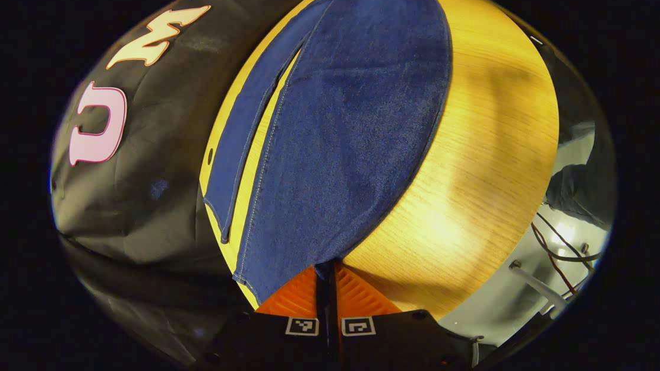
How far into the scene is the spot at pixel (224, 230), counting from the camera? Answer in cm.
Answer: 29.8 cm.
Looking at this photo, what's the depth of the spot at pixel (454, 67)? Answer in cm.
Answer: 8.1 cm.
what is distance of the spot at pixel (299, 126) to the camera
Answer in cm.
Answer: 17.8 cm.
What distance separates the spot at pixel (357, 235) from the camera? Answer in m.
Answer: 0.122 m.
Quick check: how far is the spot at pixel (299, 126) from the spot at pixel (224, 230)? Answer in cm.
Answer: 25.4 cm.
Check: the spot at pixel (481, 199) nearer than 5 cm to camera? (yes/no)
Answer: No.
